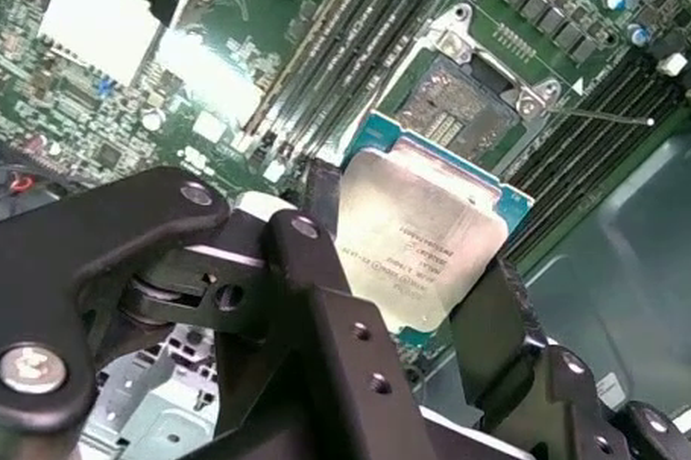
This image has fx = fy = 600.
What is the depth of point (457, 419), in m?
0.323
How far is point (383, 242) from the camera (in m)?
0.150
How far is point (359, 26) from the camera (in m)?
0.273
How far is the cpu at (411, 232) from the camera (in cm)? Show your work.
Real size ≈ 4.3 cm
Endpoints: (339, 188), (479, 275)
Size in pixels = √((479 − 339)² + (275 − 188)²) = 165 px
Distance from the camera = focal length × real size ÷ size in pixels = 600 × 4.3 ÷ 165 = 15.6 cm
